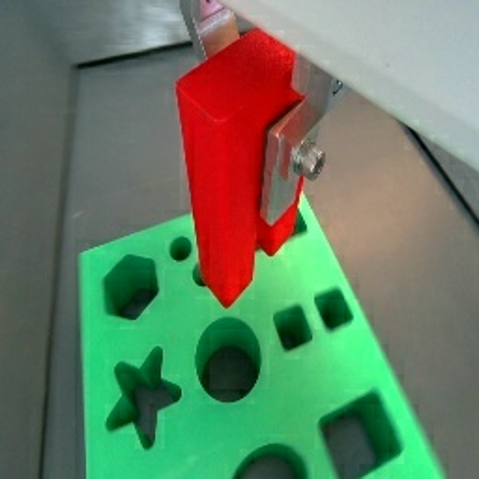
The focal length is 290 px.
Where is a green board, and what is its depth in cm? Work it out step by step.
Position in the image: (307, 388)
Edges: (83, 338), (373, 338)
Apparent span = 373 − 83 = 290 px
Actual span ≈ 23.9 cm
Distance from the camera = focal length × actual span ÷ apparent span = 290 × 23.9 ÷ 290 = 23.9 cm
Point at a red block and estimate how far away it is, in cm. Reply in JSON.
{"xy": [229, 103], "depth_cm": 10.2}
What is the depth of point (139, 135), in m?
0.434
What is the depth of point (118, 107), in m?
0.464
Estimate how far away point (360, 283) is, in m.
0.319
